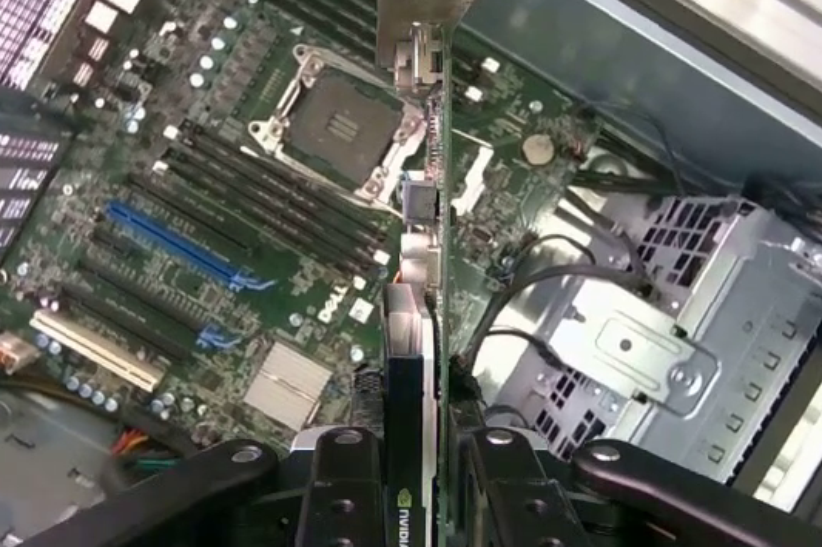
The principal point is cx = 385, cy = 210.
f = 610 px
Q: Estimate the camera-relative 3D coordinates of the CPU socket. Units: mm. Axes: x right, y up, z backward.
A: (-31, 52, -381)
